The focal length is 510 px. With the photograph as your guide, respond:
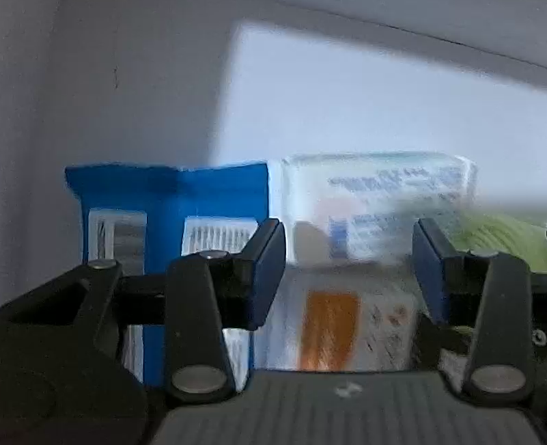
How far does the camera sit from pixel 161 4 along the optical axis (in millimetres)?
200

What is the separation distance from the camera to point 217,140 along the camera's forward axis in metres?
0.21

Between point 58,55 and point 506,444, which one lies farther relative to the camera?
point 58,55

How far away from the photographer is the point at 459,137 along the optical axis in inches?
9.06

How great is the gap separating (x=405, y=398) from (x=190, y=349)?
3.3 cm

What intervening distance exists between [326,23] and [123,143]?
3.96 inches

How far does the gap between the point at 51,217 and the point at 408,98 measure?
0.539 feet

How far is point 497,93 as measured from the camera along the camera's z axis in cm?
23.0

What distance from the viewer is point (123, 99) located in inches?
7.95

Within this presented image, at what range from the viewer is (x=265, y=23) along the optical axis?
20.9 centimetres

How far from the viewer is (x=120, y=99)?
0.20 m

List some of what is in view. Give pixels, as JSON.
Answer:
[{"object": "blue packet", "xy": [166, 199]}]

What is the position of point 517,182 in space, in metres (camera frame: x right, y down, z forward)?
(0.119, -0.017, 0.234)

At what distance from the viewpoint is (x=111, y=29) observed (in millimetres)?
198

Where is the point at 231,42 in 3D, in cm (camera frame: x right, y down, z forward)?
(-1.9, -7.4, 20.7)

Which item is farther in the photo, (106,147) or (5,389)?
(106,147)

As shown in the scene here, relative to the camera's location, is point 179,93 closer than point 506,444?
No

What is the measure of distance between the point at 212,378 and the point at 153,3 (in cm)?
17.6
